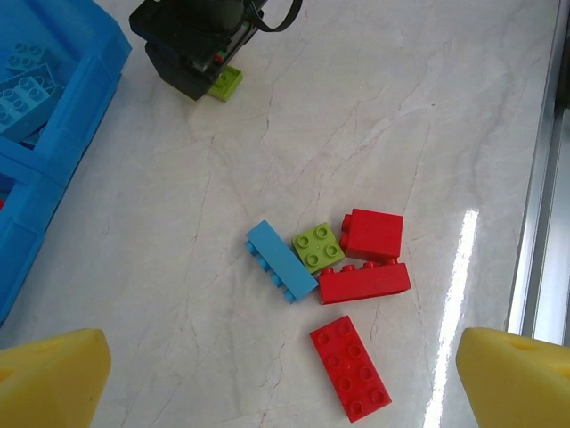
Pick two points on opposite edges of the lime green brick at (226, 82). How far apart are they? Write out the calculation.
True size ≈ 3.4 cm
Opposite edges: (216, 97), (237, 69)
Size in pixels = sqrt((237 - 216)^2 + (97 - 69)^2) = 35 px
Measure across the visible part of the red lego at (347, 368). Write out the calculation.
True size ≈ 3.1 cm
Opposite edges: (329, 378), (369, 358)
Size in pixels = sqrt((369 - 329)^2 + (378 - 358)^2) = 45 px
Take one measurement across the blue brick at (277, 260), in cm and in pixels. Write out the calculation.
True size ≈ 6.3 cm
Opposite edges: (251, 229), (306, 295)
Size in pixels = sqrt((306 - 251)^2 + (295 - 229)^2) = 86 px
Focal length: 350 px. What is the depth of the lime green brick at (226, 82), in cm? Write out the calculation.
Depth = focal length * true size / size in pixels = 350 * 3.4 / 35 = 34.0 cm
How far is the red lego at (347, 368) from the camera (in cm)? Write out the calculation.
Depth = focal length * true size / size in pixels = 350 * 3.1 / 45 = 24.1 cm
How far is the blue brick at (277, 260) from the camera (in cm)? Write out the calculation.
Depth = focal length * true size / size in pixels = 350 * 6.3 / 86 = 25.6 cm
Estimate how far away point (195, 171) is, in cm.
31.9
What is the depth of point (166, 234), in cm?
30.2
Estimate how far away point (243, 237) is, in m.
0.297
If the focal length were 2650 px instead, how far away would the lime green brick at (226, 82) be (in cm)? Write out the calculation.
Depth = focal length * true size / size in pixels = 2650 * 3.4 / 35 = 257.4 cm
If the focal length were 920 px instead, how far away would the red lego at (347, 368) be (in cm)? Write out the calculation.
Depth = focal length * true size / size in pixels = 920 * 3.1 / 45 = 63.4 cm
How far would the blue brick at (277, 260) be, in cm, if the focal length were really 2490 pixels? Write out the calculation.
Depth = focal length * true size / size in pixels = 2490 * 6.3 / 86 = 182.4 cm
